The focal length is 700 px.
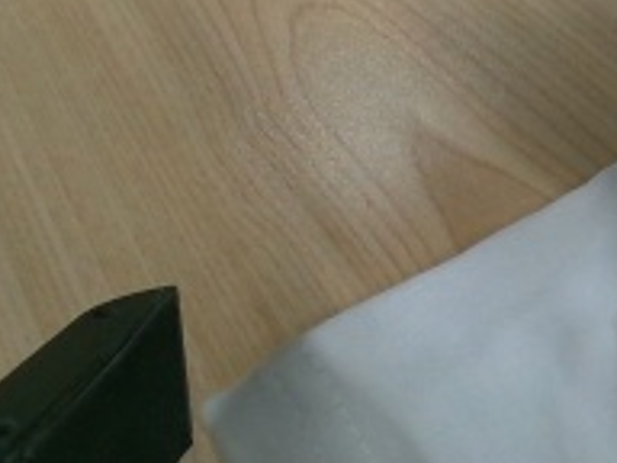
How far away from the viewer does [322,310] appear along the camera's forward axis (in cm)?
12.1

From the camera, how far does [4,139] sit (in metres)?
0.154

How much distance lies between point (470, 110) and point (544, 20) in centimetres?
2.7

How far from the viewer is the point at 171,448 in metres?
0.109

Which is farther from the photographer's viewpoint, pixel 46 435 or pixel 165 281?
pixel 165 281

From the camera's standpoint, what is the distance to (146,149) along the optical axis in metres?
0.146

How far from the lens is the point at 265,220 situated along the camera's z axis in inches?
5.20

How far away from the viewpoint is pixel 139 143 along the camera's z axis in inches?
5.77

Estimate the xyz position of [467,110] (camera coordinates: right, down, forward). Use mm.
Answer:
(31, -23, 134)

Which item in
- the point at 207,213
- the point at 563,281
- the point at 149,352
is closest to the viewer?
the point at 149,352

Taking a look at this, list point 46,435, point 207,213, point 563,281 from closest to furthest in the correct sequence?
point 46,435, point 563,281, point 207,213

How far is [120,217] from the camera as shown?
0.139 m

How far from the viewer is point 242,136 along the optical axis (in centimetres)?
14.2

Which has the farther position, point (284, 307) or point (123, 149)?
point (123, 149)

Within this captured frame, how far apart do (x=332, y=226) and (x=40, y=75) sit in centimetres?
7.6

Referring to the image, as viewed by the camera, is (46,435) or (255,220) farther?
(255,220)

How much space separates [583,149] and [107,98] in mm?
97

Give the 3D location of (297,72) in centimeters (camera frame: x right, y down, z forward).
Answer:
(-0.2, -3.2, 14.7)

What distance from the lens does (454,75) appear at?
0.139 m

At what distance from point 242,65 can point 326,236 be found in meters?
0.045

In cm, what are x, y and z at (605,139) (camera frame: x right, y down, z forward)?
(5.5, -1.7, 12.5)

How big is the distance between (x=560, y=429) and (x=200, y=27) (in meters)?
0.111
